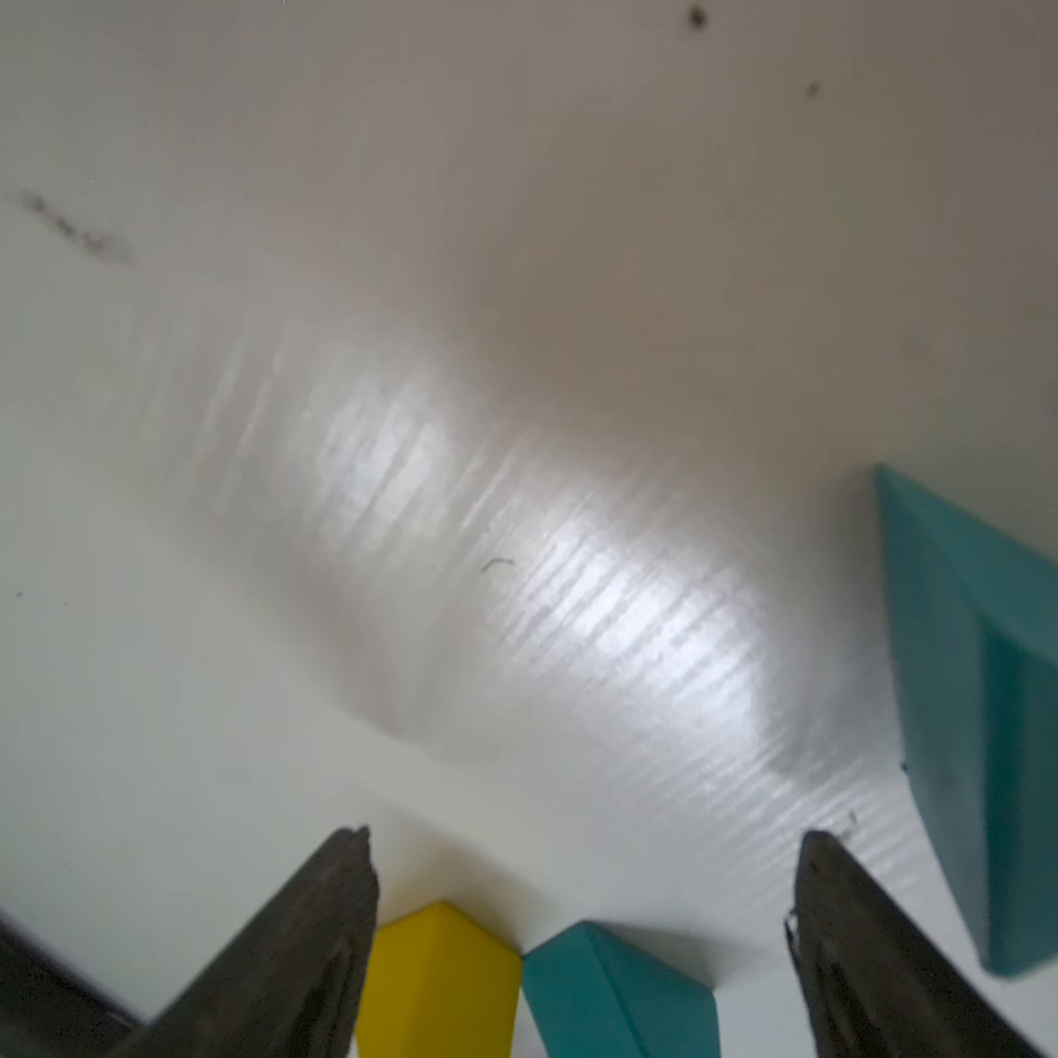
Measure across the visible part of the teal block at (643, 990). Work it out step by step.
Actual size ≈ 4.4 cm
Opposite edges: (525, 990), (709, 990)
Apparent size = 709 − 525 = 184 px
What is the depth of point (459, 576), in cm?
8.7
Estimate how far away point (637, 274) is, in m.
0.064
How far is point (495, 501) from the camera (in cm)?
8.0
